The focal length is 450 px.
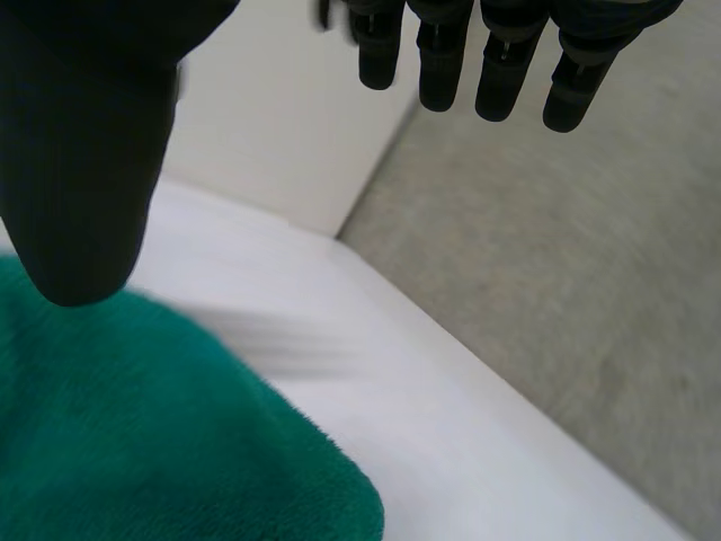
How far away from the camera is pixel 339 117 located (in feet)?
2.786

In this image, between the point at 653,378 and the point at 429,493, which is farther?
the point at 653,378

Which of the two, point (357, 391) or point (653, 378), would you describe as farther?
point (653, 378)

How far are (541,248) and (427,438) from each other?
0.435 meters

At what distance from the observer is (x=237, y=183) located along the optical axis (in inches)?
30.99

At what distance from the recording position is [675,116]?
2.049 ft

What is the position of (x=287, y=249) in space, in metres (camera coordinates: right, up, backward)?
(-0.111, 0.028, -0.717)

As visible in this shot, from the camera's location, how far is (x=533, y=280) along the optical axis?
2.351 ft

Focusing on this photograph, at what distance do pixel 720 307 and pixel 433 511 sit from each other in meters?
0.488

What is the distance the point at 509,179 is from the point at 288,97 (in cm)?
40.9

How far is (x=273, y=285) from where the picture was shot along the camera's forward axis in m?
0.536

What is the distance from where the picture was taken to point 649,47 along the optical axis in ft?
2.173

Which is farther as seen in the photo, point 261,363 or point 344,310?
point 344,310

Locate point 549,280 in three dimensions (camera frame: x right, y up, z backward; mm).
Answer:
(304, -21, -699)

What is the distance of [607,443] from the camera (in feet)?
1.994

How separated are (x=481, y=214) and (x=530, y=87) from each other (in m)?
0.238

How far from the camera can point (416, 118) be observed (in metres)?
0.936

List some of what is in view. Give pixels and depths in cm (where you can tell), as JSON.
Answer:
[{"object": "cloth", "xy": [148, 452]}, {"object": "desk", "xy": [451, 428], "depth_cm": 44.6}]
